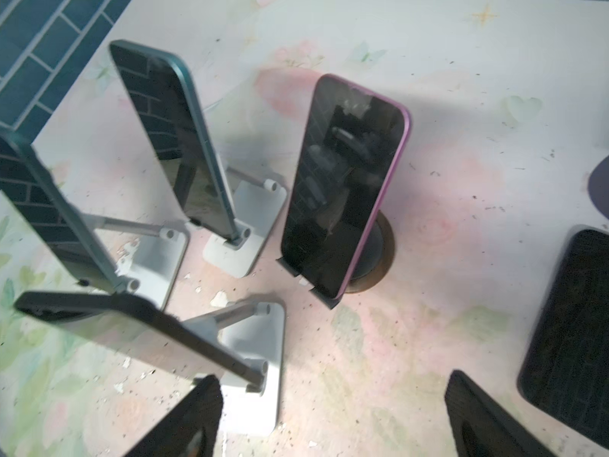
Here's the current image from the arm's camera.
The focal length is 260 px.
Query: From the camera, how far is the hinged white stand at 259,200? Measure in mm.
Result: 309
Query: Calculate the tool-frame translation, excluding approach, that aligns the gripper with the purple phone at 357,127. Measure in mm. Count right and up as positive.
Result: (18, 73)
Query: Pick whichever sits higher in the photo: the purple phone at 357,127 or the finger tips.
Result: the purple phone at 357,127
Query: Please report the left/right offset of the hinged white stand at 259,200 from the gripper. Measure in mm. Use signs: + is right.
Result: -84
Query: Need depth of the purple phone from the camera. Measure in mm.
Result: 162
